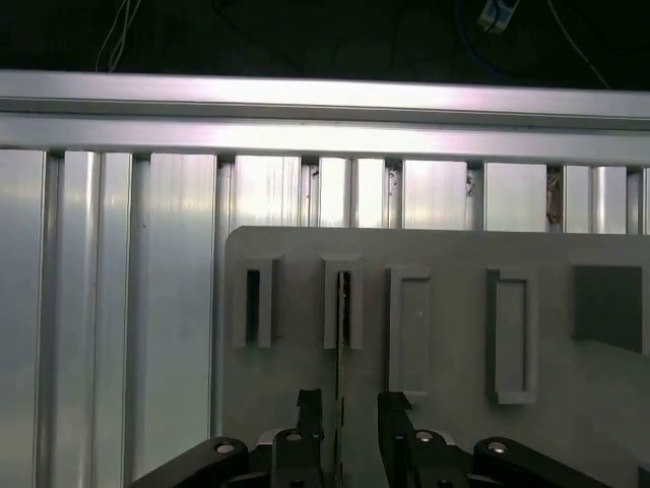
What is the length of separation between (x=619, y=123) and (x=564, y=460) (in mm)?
164

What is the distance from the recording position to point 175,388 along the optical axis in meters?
0.185

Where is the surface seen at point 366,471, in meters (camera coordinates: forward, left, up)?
(0.179, -0.019, -0.099)

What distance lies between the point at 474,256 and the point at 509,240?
0.060ft

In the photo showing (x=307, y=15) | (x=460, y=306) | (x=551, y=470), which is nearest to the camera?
(x=551, y=470)

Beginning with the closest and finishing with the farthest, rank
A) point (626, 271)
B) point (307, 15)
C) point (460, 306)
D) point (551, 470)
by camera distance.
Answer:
point (551, 470)
point (626, 271)
point (460, 306)
point (307, 15)

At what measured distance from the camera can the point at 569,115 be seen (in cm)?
19.5

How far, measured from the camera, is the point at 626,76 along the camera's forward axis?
1.052 m

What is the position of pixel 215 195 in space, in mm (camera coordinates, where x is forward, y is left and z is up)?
(190, 51, 26)

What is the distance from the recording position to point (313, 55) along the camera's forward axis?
1.022 meters

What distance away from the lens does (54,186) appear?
19.1cm

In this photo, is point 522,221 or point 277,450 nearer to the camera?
point 277,450

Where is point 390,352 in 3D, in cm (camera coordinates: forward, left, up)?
(17.2, -2.9, -4.4)

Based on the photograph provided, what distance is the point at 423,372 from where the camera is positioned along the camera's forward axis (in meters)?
0.173

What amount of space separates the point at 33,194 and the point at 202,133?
3.29 inches

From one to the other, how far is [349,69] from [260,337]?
39.39 inches

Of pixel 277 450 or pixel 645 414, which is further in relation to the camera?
pixel 645 414

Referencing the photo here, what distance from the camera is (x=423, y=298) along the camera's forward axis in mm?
174

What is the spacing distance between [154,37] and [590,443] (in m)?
1.182

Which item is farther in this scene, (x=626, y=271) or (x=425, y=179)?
(x=425, y=179)

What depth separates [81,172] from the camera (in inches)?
7.39

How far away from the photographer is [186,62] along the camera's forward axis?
3.326 ft

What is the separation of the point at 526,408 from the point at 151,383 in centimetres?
17.3
